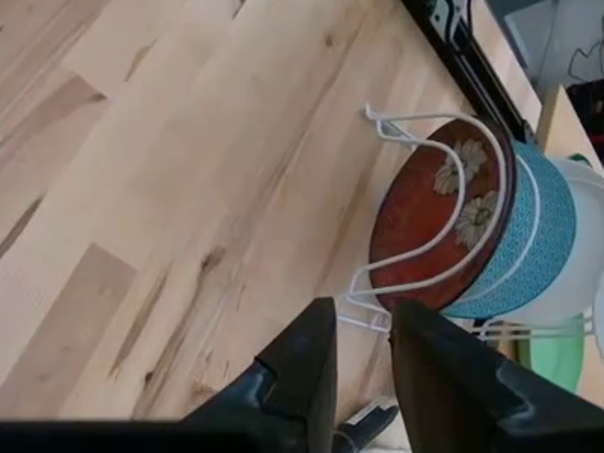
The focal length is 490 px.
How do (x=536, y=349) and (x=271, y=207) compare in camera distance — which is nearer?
(x=271, y=207)

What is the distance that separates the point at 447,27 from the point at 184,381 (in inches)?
23.21

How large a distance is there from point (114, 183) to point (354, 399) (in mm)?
346

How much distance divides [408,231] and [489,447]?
0.48 meters

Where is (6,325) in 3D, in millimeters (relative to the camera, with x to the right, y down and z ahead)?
(-199, 67, 331)

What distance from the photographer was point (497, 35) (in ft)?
2.78

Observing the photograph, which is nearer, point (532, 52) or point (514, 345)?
point (514, 345)

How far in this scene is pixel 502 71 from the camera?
853 mm

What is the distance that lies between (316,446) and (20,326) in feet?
1.07

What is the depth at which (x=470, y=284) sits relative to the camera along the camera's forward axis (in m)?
0.43

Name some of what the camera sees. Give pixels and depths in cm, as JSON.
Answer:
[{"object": "teal plate", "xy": [556, 228], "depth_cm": 49.9}, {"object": "red plate", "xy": [435, 216], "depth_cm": 49.7}]

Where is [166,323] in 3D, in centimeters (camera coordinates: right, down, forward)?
(-11.2, 8.1, 40.7)

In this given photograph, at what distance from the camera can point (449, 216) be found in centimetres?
47.8

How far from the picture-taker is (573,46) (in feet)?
9.97

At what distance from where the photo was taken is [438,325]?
0.290ft

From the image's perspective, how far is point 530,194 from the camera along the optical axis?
47.6cm

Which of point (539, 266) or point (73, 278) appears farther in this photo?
point (539, 266)

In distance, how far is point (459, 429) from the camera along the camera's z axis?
71mm
